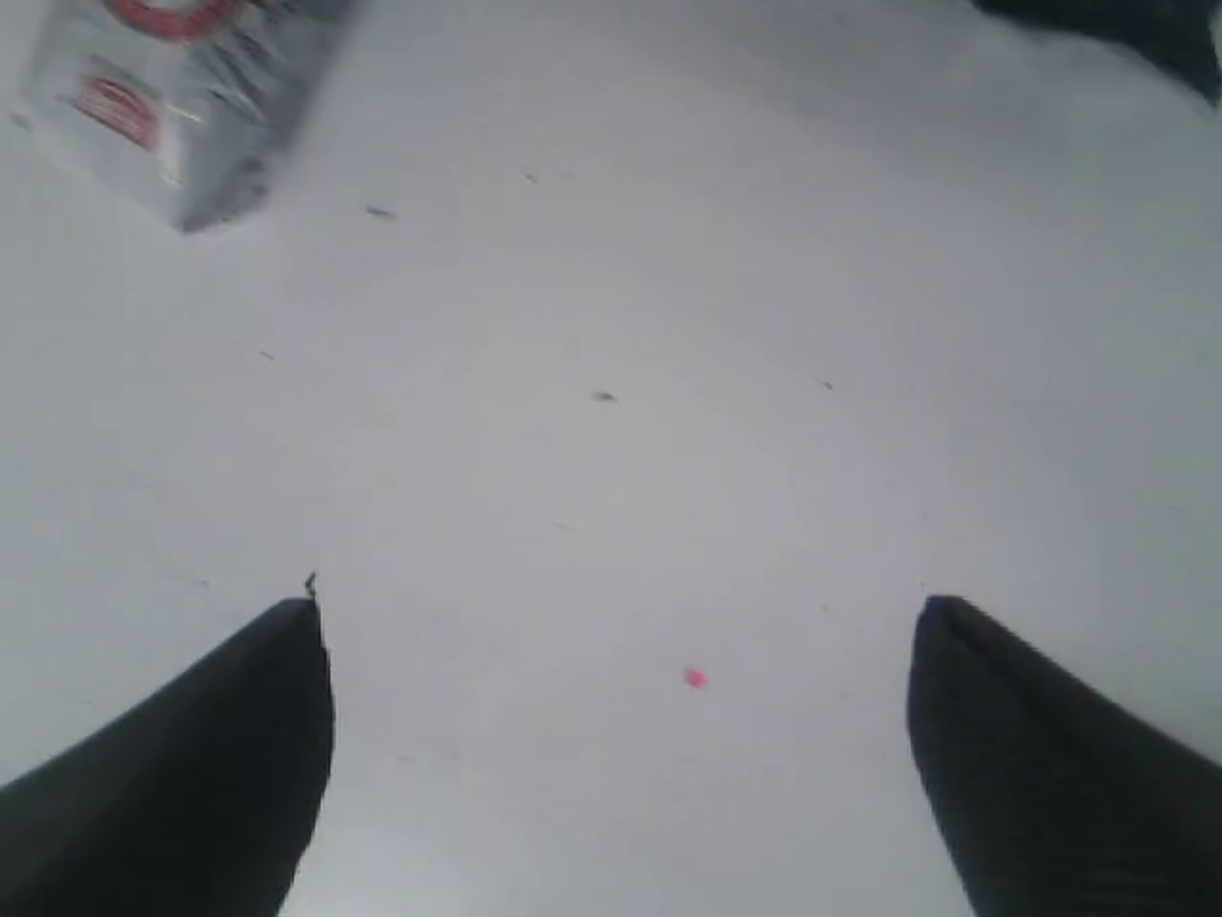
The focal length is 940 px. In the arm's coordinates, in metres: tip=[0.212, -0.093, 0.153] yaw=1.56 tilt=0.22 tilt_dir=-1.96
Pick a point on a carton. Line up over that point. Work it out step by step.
Carton: pixel (172, 94)
Spot straight below the gripper: (724, 394)
Offset right in the image ≈ -0.119 m
Offset up in the image ≈ 0.075 m
Image right, in the arm's axes = (cos(yaw), sin(yaw)) = (cos(1.56), sin(1.56)) = (0.011, 1.000)
Image up, in the arm's axes = (-sin(yaw), cos(yaw)) = (-1.000, 0.011)
Move = offset right × image right + offset up × image up = -0.119 × (0.011, 1.000) + 0.075 × (-1.000, 0.011) = (-0.076, -0.118) m
Goal = tip + move = (0.212, -0.093) + (-0.076, -0.118) = (0.136, -0.211) m
Distance to move = √((-0.076)² + (-0.118)²) = 0.140 m
Lined up before the move (within 0.02 m)? 0.140 ≥ 0.02, so no
